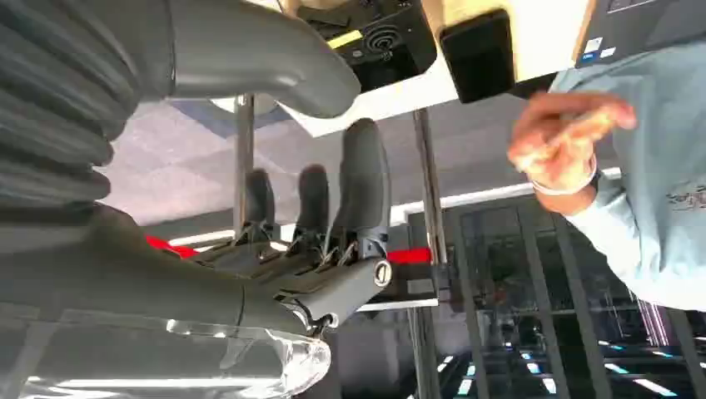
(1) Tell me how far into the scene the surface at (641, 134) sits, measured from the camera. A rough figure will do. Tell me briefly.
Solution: The surface at (641, 134) lies at roughly 553mm from the camera.
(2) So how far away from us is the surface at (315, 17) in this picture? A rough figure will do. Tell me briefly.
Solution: The depth of the surface at (315, 17) is 356mm.
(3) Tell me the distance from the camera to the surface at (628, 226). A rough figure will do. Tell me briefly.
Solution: From the lens, the surface at (628, 226) is about 570mm away.
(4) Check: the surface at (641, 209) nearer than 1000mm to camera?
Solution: Yes.
